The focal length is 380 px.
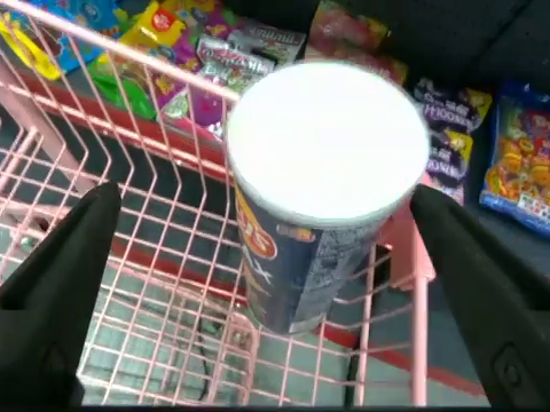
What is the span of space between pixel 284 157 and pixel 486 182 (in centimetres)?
45.9

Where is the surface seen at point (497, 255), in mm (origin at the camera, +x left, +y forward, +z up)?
(-56, 99, -13)

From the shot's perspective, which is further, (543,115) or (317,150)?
(543,115)

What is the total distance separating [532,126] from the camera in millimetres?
553

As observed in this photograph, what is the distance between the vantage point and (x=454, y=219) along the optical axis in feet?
0.372

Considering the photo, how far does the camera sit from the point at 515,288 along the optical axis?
0.091 metres

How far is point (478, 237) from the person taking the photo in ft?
0.347

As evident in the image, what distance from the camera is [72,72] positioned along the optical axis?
0.466 metres

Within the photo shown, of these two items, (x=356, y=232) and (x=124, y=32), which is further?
(x=124, y=32)

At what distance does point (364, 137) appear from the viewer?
12.8cm

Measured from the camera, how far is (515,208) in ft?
1.599

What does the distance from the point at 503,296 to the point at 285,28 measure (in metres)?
0.586

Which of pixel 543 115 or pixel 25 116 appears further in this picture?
pixel 543 115

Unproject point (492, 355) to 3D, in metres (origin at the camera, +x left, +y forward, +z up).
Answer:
(-0.050, 0.091, -0.035)

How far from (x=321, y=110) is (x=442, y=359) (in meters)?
0.826

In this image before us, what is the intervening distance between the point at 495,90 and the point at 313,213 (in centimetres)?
59.4

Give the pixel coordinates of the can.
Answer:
(325, 172)

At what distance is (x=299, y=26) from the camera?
58.8 cm
